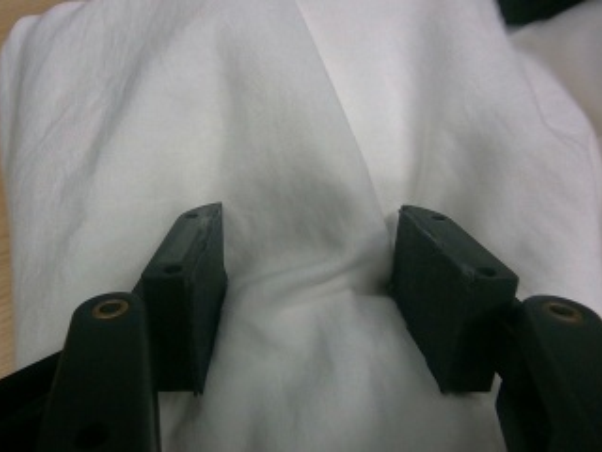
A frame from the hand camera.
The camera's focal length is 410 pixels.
**How far is pixel (179, 360) from where the picture was taken?**
77 millimetres.

**What depth would a depth sensor at the camera report for pixel (25, 296)?**
97 millimetres.

**Give an estimate of the distance between pixel (70, 121) and pixel (179, 360).**
100 millimetres.

